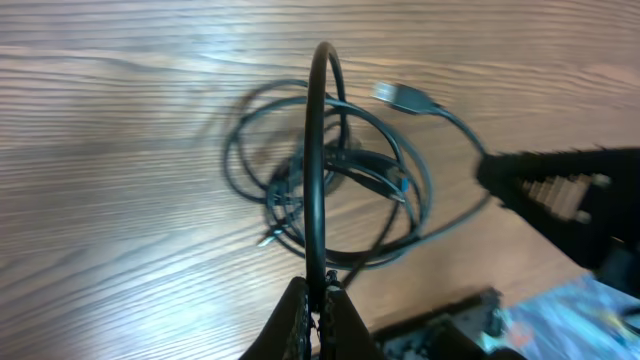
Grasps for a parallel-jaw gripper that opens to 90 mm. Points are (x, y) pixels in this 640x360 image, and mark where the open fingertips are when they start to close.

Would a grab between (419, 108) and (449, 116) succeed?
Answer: No

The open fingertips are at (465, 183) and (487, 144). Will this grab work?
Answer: No

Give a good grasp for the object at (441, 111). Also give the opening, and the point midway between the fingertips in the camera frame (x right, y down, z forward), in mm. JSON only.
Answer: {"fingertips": [[411, 134], [437, 85]], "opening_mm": 64, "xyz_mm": [118, -80, 371]}

